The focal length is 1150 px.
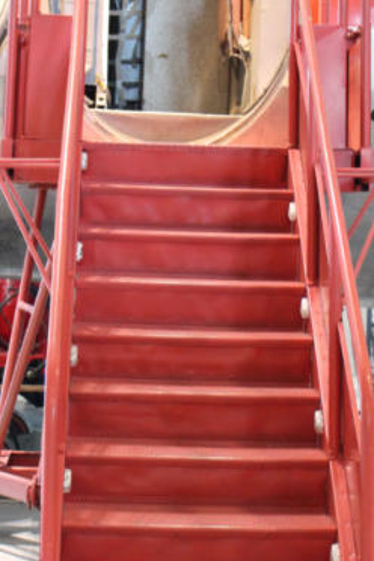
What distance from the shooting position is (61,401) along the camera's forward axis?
14.8 feet

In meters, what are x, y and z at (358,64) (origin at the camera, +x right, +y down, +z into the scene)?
(0.90, -1.13, 5.98)

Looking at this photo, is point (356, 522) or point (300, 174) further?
point (300, 174)

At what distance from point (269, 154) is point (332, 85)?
0.52 m

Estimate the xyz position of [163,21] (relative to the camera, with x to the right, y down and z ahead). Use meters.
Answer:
(-0.18, -2.03, 8.91)

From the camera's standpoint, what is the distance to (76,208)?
5.06 meters

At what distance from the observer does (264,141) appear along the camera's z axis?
6.93 m

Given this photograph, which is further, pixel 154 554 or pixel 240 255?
pixel 240 255

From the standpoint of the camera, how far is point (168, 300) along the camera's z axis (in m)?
5.58

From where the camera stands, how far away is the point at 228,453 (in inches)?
195

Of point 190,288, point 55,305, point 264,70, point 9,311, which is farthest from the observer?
point 9,311

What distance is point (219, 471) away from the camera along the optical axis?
4.95 meters

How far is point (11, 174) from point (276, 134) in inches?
71.2

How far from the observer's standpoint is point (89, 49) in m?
7.25

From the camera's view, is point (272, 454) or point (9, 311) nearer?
point (272, 454)

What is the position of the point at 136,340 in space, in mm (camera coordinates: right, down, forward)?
(-233, 273, 5313)

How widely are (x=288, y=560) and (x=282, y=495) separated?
0.32 metres

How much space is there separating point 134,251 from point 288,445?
1291 mm

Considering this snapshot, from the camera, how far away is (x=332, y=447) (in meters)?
4.94

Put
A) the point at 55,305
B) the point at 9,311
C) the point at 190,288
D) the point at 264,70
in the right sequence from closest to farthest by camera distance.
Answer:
1. the point at 55,305
2. the point at 190,288
3. the point at 264,70
4. the point at 9,311

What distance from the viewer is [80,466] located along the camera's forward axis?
16.0ft

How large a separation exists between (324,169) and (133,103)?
4.66m

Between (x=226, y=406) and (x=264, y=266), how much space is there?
923 mm
